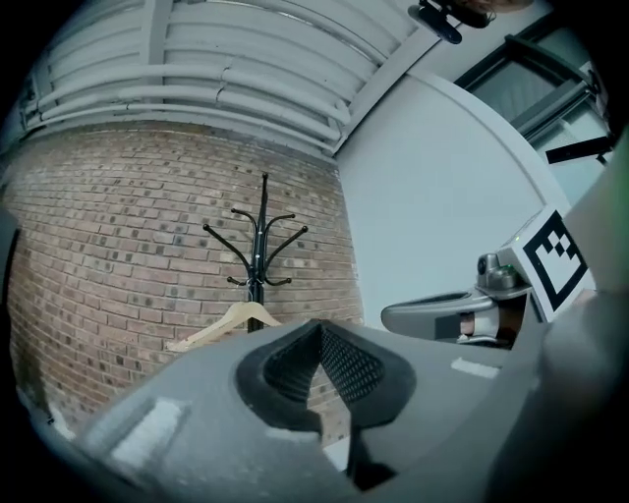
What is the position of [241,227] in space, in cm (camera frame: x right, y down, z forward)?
(-37.9, -11.1, 70.3)

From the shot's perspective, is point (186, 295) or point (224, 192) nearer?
point (186, 295)

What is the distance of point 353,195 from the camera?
43.97 inches

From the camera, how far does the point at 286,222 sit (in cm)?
84.3

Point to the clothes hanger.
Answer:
[216, 325]

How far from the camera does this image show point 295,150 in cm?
112.5

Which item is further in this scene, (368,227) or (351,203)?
(351,203)

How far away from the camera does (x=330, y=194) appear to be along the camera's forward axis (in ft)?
3.701

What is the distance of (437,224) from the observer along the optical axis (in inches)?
23.44

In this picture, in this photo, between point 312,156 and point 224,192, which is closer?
point 224,192

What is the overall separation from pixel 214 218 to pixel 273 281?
1.418ft

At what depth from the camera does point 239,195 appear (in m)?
0.751

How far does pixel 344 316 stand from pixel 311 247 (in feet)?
1.497

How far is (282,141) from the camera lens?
107.7cm

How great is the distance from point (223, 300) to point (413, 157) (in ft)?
4.137

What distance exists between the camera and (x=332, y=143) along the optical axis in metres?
1.082

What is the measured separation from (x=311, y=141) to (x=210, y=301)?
4.163 feet

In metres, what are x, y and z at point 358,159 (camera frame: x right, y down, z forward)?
(0.356, -0.757, 1.115)
